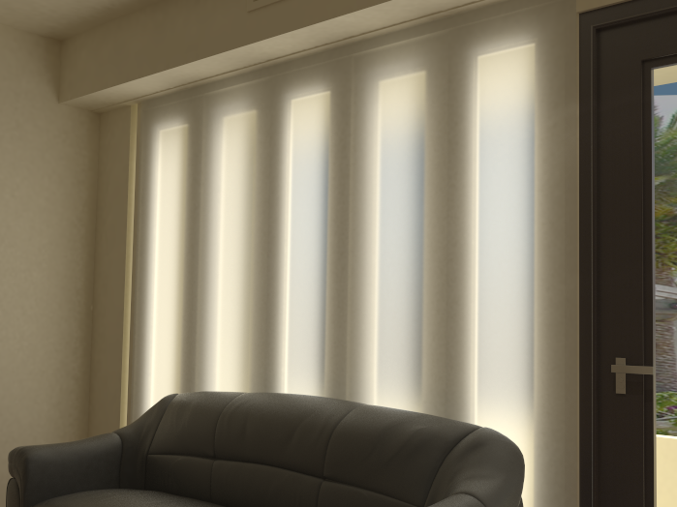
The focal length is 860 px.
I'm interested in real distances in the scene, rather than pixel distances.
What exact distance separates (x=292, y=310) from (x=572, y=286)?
4.88 feet

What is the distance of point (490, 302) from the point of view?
138 inches

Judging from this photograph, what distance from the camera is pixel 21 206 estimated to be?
5.12m

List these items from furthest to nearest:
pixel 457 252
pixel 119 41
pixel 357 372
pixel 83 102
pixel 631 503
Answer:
pixel 83 102
pixel 119 41
pixel 357 372
pixel 457 252
pixel 631 503

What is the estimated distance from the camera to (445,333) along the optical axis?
3.64 meters

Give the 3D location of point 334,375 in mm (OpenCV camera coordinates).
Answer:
(-19, 576, 4029)

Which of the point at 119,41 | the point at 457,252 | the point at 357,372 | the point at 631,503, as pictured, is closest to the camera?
the point at 631,503

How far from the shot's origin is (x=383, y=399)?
12.6 ft

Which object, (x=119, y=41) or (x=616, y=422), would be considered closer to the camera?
(x=616, y=422)

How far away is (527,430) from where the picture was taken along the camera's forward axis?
3.35m

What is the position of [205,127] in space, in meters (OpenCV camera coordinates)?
(-0.74, -0.71, 4.80)

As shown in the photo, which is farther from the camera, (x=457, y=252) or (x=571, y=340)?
(x=457, y=252)

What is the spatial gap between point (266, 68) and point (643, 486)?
2.72 metres

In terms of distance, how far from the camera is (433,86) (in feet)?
12.4

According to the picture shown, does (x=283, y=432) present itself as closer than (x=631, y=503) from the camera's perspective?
No

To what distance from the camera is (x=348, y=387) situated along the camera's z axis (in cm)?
397

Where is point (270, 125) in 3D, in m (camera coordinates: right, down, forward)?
(-0.35, -0.66, 4.45)

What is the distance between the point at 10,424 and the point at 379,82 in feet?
9.74

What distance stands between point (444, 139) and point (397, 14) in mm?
588

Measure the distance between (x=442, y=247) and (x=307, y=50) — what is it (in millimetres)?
1272

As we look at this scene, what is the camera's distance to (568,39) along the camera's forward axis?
3374 millimetres

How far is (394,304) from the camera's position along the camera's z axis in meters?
3.83

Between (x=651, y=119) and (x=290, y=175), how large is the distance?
180cm
